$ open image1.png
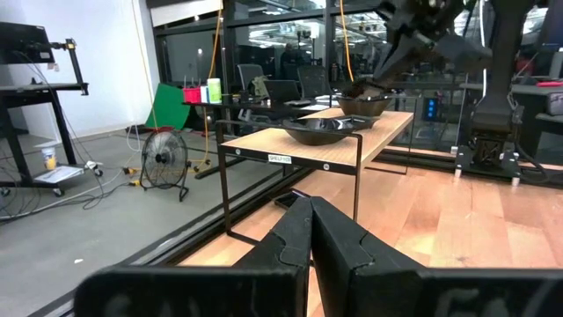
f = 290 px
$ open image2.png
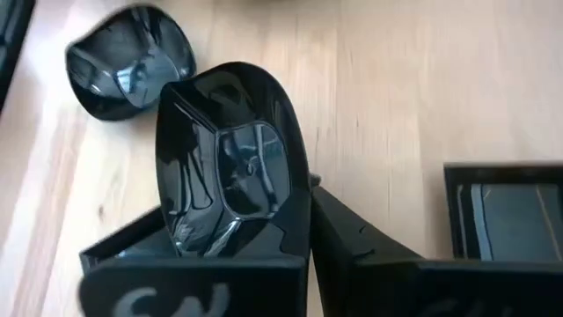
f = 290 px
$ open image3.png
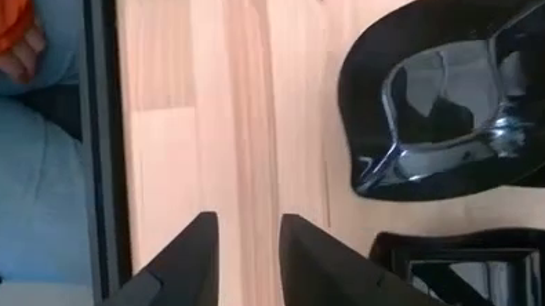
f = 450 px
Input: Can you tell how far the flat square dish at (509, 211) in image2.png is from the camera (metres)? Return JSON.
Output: {"answer_m": 0.14}
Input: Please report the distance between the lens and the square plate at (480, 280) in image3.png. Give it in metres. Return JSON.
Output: {"answer_m": 0.23}
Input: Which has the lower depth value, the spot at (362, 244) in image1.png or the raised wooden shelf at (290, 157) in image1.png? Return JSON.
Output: {"answer": "spot at (362, 244) in image1.png"}
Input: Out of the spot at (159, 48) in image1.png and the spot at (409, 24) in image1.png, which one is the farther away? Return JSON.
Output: {"answer": "spot at (159, 48) in image1.png"}
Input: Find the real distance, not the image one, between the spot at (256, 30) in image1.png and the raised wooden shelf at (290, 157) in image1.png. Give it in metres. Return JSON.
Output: {"answer_m": 3.90}
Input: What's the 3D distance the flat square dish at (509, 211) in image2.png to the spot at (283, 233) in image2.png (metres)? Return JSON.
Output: {"answer_m": 0.13}
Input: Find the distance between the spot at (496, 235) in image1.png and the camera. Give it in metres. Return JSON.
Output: {"answer_m": 0.43}
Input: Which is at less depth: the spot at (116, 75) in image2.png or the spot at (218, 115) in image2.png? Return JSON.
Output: {"answer": "spot at (218, 115) in image2.png"}
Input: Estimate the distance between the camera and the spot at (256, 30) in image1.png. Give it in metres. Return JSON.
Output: {"answer_m": 3.81}
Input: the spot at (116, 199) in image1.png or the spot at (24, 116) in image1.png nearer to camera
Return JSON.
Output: {"answer": "spot at (116, 199) in image1.png"}
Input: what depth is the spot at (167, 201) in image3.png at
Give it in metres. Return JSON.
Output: {"answer_m": 0.27}
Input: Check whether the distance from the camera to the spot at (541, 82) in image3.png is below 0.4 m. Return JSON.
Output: {"answer": true}
